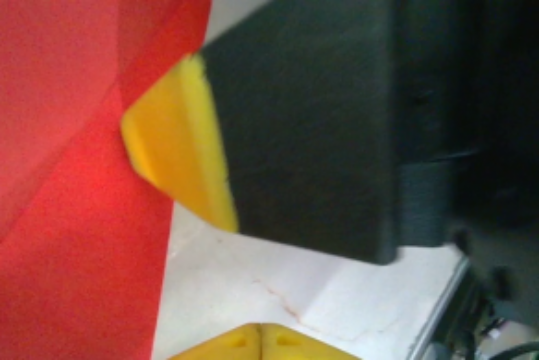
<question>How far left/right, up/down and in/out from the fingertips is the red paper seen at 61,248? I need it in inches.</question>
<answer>left by 2.0 / up by 1.0 / forward by 0.2</answer>
